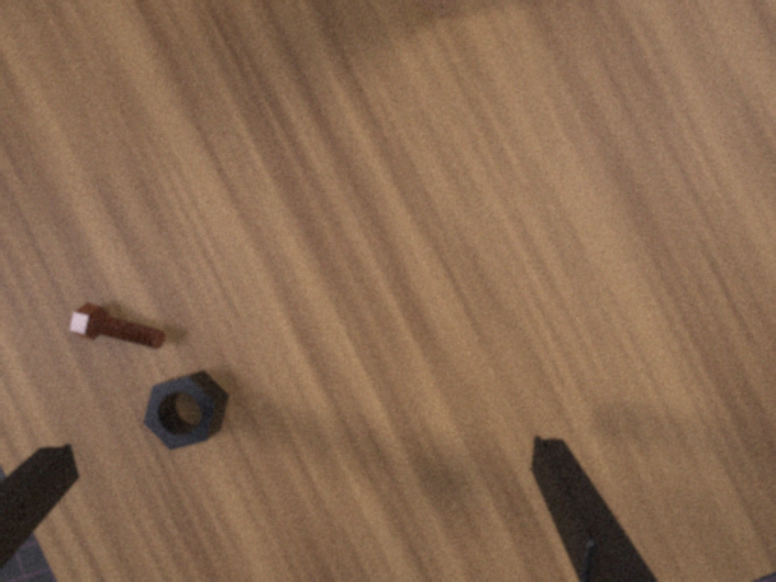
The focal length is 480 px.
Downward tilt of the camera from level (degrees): 86
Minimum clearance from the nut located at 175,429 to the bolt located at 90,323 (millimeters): 10
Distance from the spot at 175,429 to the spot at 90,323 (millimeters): 40
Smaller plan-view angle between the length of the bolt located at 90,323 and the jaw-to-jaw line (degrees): 15
